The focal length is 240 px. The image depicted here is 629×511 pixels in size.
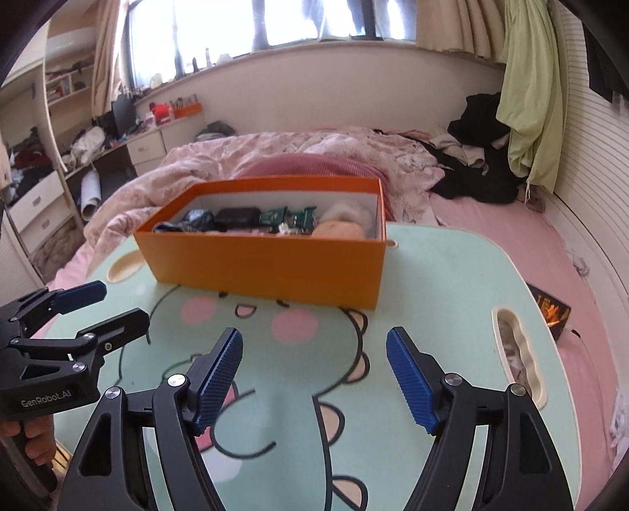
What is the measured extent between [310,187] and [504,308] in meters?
0.239

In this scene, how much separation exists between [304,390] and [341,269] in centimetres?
8.2

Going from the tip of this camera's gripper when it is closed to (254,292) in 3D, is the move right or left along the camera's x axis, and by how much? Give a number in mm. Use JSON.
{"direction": "left", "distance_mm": 43}

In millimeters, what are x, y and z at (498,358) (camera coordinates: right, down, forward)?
(152, 71, 132)

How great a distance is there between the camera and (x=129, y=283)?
0.784 feet

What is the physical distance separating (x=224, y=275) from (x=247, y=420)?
0.391ft

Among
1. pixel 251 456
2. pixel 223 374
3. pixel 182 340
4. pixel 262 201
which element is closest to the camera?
pixel 223 374

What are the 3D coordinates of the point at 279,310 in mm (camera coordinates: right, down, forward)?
(-20, 34, 191)

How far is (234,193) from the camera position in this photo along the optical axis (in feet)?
0.925

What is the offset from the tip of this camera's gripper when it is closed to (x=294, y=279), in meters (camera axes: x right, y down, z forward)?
(-0.008, -0.028, 0.050)

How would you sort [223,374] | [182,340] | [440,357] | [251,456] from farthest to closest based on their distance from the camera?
[182,340] → [440,357] → [251,456] → [223,374]

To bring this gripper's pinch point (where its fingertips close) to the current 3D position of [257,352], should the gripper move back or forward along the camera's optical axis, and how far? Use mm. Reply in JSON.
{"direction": "forward", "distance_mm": 32}

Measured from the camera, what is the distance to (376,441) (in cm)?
10.7

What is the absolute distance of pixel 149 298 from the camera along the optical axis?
21.8 cm

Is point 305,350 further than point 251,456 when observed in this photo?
Yes

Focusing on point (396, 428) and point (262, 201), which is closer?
point (396, 428)

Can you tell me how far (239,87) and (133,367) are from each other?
4.135 ft

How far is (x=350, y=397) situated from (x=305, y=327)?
6.3 centimetres

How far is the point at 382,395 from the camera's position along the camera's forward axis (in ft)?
0.422

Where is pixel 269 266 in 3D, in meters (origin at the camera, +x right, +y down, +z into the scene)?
(-0.025, -0.001, 0.177)

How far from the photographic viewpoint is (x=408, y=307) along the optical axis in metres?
0.182

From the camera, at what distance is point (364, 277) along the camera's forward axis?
161mm

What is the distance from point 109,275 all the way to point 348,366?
32.0 cm

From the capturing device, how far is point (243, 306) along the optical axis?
19.9cm

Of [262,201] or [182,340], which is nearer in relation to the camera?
[182,340]

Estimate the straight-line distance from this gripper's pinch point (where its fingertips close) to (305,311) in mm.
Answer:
58

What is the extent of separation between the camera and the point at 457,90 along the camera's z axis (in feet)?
2.655
